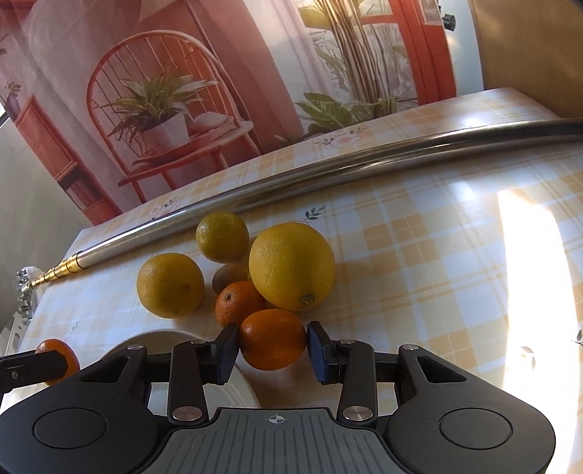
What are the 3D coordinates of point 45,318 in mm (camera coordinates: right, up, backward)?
(-406, -125, -336)

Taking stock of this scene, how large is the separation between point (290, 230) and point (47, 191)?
1296 millimetres

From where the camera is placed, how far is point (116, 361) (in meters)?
0.071

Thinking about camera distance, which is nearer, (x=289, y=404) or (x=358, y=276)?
(x=289, y=404)

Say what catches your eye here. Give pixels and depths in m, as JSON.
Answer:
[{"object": "plate", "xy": [158, 337], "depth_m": 0.191}, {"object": "big lemon", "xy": [292, 275], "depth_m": 0.166}, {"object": "kiwi", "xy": [228, 276], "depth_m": 0.219}]

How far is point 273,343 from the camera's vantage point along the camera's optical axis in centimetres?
11.9

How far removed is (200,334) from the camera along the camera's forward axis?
21.2 centimetres

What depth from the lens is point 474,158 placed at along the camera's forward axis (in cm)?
23.8

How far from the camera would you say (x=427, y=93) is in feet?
1.783

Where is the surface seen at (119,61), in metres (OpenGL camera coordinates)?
(-0.404, 0.441, -0.519)

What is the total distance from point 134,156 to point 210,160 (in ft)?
0.772

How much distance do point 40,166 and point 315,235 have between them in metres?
1.302

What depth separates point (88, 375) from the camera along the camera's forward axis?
0.057 meters

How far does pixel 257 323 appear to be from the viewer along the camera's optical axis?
0.408 ft

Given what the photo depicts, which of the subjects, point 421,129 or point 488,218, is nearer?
point 488,218

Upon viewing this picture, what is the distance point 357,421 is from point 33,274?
770 mm

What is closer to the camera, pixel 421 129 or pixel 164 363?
pixel 164 363

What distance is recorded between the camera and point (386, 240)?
8.39 inches
